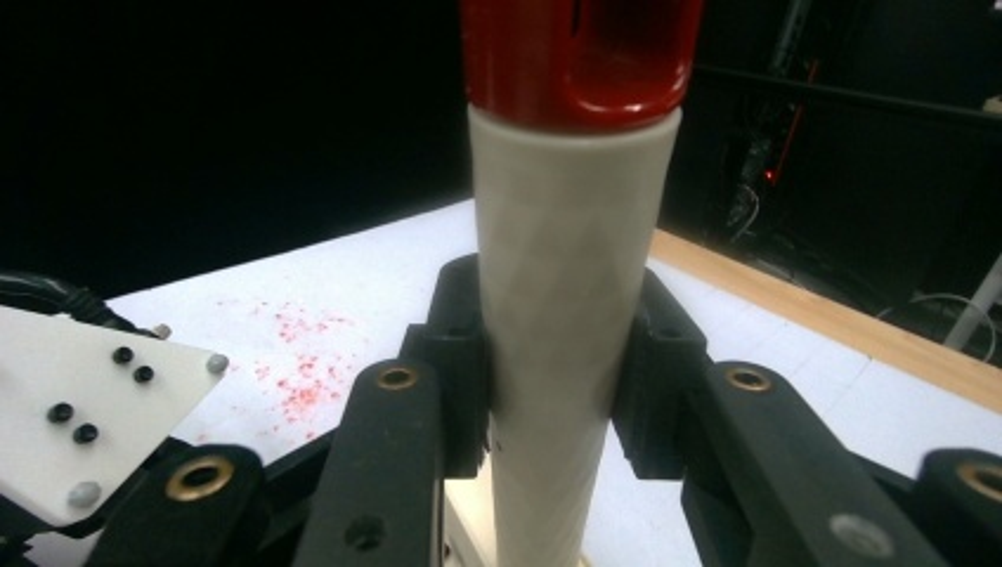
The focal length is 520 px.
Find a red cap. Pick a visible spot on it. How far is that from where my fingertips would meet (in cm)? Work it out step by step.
Where the fingertips would meet: pixel (540, 313), depth ≈ 11.2 cm
Red cap: pixel (580, 74), depth ≈ 5.4 cm
Forward = object depth − fingertip depth = 5.4 − 11.2 = -5.8 cm
Right of the fingertips ≈ 0.0 cm
Down from the fingertips ≈ -2.8 cm
Straight-line distance = √(forward² + right² + down²) = √((-5.8)² + 0.0² + (-2.8)²) = 6.4 cm
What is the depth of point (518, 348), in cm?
7.7
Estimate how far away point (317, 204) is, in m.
1.123
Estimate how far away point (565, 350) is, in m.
0.075
